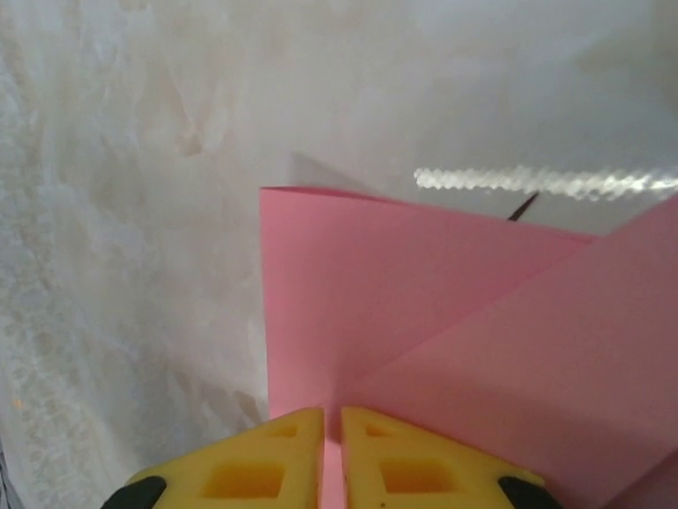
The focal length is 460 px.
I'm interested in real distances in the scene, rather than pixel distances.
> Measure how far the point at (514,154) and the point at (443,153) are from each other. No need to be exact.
Approximately 1 cm.
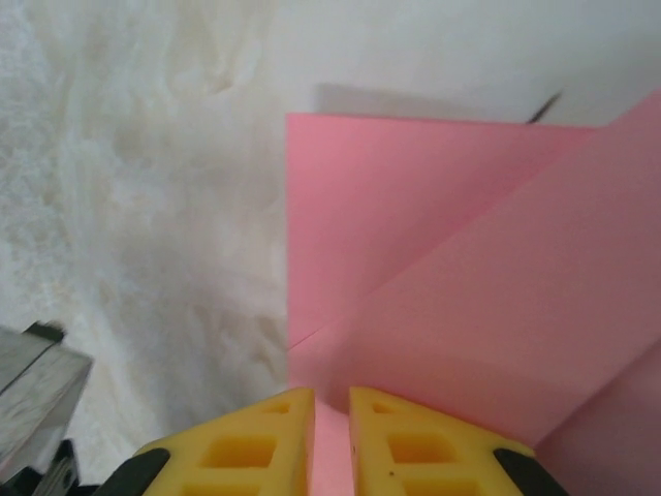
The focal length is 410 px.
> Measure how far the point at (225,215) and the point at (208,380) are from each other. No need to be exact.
Approximately 6 cm.
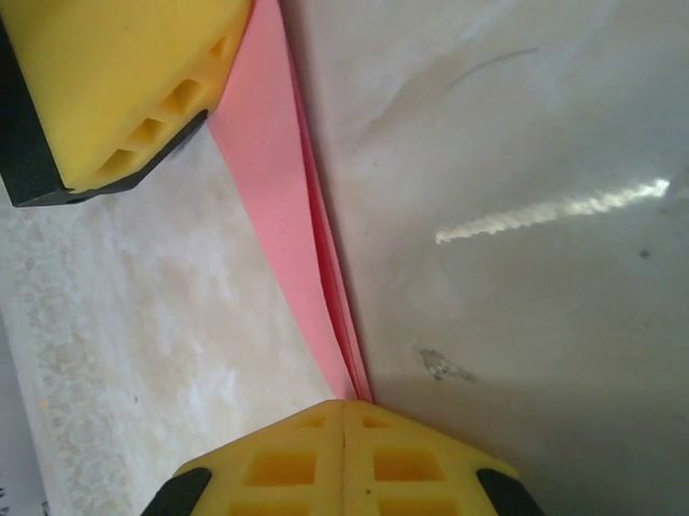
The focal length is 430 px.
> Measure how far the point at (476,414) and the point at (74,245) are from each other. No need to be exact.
Approximately 23 cm.
